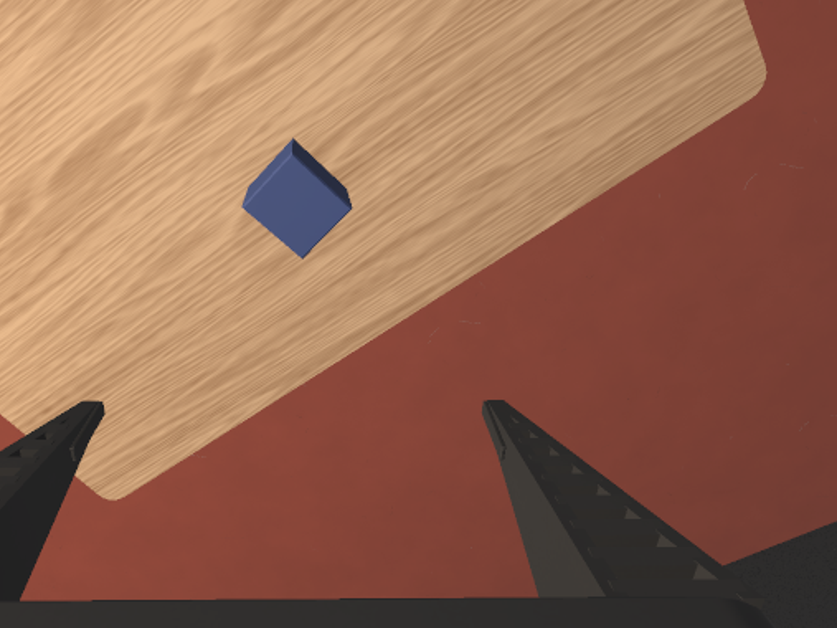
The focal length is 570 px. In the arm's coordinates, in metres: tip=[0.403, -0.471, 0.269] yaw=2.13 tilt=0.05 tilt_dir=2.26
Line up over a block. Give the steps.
Block: pixel (297, 199)
Where the gripper would land: (297, 179)
Offset right in the image ≈ 0.000 m
Offset up in the image ≈ -0.013 m
Image right, in the arm's axes = (cos(yaw), sin(yaw)) = (cos(2.13), sin(2.13)) = (-0.531, 0.848)
Image up, in the arm's axes = (-sin(yaw), cos(yaw)) = (-0.848, -0.531)
Move = offset right · image right + offset up · image up = 0.000 · (-0.531, 0.848) + (-0.013) · (-0.848, -0.531) = (0.011, 0.007) m
Goal = tip + move = (0.403, -0.471) + (0.011, 0.007) = (0.414, -0.464) m
Length of the move = √(0.011² + 0.007²) = 0.013 m
Lined up already (within 0.02 m)? 0.013 < 0.02, so yes
